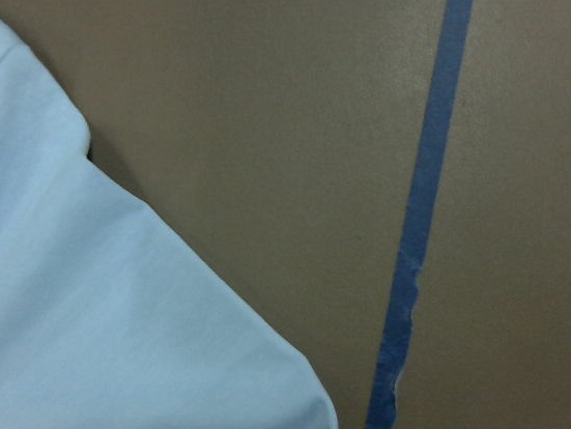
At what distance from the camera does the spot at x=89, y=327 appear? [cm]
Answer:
17.9
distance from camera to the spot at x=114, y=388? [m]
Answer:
0.174
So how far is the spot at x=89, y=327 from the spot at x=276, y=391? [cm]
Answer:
7.3
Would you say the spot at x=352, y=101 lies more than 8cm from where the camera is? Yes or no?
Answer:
Yes
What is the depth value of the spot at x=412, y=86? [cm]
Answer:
18.5
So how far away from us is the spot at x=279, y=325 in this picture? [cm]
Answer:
17.8
